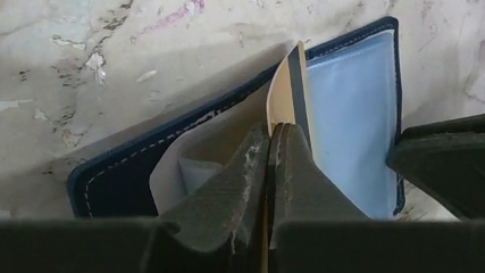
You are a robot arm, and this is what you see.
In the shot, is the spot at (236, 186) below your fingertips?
yes

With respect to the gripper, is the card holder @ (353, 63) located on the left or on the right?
right

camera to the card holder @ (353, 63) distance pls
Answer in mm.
205

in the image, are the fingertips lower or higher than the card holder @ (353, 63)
lower

